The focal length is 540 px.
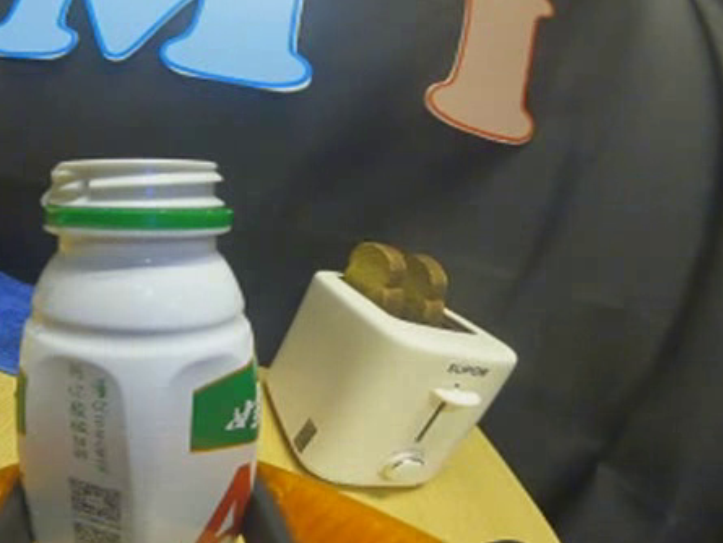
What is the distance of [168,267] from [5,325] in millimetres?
353

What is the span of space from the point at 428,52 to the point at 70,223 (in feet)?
1.676

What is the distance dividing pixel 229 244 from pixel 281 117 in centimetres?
15.3

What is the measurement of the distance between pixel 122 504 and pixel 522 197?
1.824ft

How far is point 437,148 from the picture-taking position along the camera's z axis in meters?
0.543

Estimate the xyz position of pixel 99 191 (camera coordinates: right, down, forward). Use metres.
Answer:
(-0.047, -0.018, 0.090)

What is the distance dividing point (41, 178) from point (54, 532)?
0.483m

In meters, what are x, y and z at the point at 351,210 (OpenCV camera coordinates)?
(-0.008, -0.068, 0.539)

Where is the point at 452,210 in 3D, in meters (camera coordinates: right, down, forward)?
(0.100, -0.072, 0.563)

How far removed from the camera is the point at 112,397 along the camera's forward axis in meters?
0.088

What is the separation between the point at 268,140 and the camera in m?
0.507

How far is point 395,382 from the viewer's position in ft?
1.109

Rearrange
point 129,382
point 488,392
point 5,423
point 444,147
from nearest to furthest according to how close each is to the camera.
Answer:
point 129,382, point 5,423, point 488,392, point 444,147

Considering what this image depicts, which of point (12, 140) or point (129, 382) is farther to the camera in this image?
point (12, 140)

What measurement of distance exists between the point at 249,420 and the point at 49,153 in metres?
0.485

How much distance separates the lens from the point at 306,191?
1.728 feet

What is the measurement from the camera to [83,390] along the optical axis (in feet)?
0.287

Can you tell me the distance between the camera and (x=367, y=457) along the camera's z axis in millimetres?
352

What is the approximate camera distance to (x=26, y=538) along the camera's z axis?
0.098 meters

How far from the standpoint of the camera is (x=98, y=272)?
0.296 ft

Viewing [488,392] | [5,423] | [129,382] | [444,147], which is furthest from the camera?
[444,147]

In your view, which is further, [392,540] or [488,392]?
[488,392]
